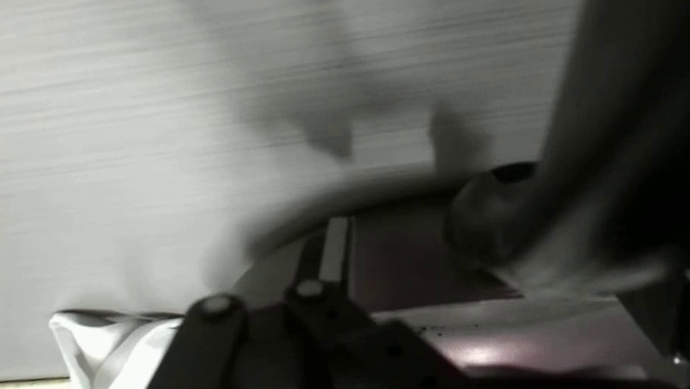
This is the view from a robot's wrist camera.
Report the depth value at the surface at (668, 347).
About 13.1 cm from the camera.

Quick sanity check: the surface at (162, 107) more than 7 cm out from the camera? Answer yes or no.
yes

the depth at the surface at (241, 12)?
Close to 12.9 cm.

